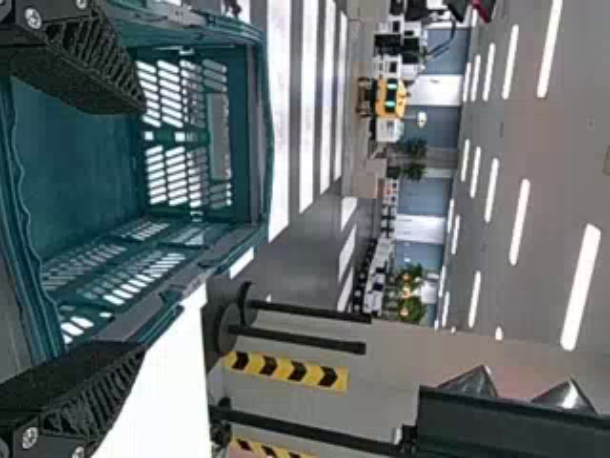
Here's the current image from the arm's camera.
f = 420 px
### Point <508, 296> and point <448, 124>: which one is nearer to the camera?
That's point <508, 296>.

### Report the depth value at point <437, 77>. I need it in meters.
About 12.06 meters.

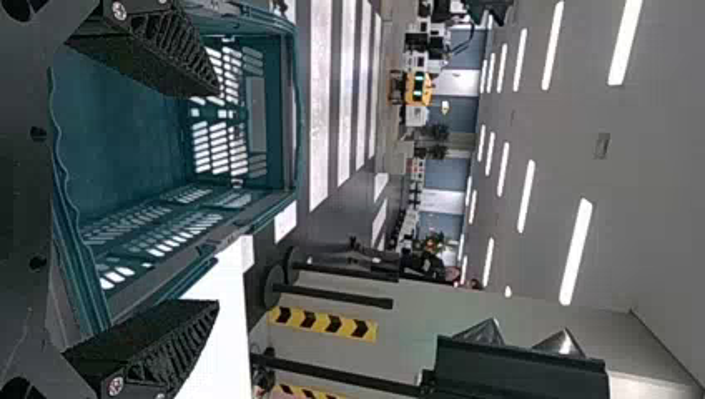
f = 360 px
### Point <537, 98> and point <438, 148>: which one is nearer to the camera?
That's point <537, 98>.

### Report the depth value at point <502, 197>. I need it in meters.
About 7.93 meters.

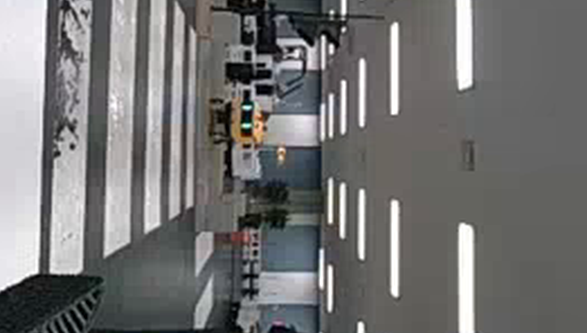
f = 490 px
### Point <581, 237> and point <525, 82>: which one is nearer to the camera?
That's point <581, 237>.

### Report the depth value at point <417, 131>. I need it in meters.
About 5.64 meters.

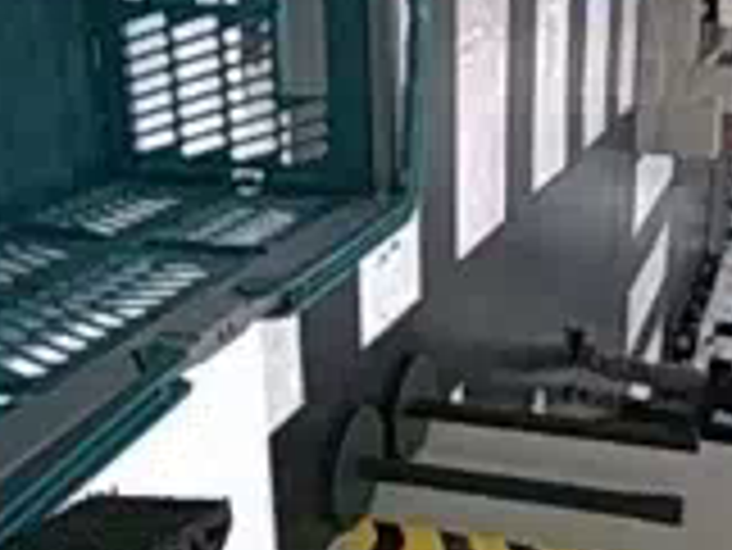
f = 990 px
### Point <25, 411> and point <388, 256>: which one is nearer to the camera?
That's point <25, 411>.

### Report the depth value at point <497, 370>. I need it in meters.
About 3.96 meters.

